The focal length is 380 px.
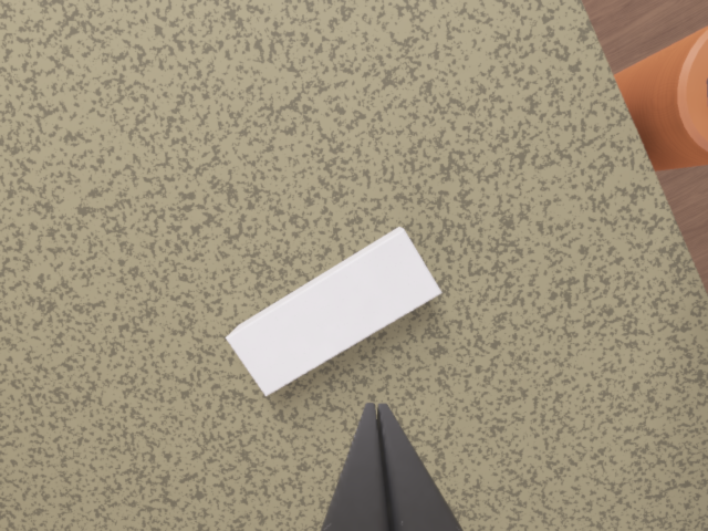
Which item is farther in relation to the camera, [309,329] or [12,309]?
[12,309]

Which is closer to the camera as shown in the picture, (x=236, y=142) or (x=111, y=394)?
(x=236, y=142)

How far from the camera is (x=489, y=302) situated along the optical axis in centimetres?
27.7

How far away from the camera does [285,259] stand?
0.275 m

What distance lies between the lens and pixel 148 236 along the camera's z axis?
27.4cm

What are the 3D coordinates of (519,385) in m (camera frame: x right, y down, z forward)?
(0.124, 0.090, 0.286)

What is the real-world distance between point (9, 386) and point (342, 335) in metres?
0.263

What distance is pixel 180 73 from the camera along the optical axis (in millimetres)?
257

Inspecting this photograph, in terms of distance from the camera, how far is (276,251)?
0.274 meters

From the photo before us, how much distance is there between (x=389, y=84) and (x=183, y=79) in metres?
0.139

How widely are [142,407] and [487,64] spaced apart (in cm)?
35.1

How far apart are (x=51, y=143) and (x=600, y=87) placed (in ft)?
1.230

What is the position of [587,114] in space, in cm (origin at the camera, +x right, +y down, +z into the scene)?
(15.7, -10.1, 25.7)

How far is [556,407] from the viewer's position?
289 millimetres

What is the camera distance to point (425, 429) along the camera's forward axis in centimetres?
29.3

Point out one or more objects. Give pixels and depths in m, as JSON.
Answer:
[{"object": "block", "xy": [333, 311], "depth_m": 0.249}]

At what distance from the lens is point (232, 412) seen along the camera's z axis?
0.962 feet

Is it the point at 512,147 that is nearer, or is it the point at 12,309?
the point at 512,147
